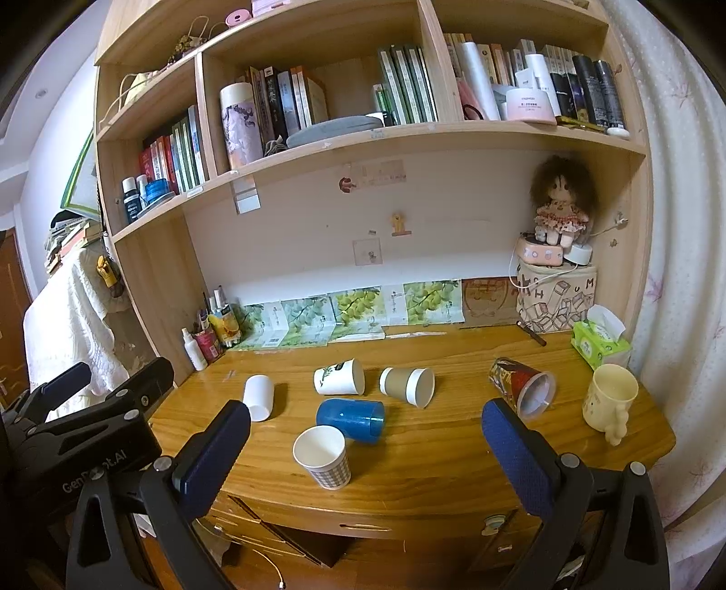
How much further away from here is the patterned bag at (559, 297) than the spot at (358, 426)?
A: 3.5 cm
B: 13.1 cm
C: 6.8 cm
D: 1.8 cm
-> B
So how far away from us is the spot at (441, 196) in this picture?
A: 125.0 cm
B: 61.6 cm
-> B
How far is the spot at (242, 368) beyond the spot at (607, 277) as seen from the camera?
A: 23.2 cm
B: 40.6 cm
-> A
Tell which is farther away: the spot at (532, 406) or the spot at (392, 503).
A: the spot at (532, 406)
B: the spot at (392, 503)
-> A
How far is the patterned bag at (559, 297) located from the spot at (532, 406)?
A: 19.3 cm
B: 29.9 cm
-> B
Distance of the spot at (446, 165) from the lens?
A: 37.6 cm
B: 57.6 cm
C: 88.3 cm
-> B
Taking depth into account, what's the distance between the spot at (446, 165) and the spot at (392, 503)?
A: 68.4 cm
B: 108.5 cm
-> A
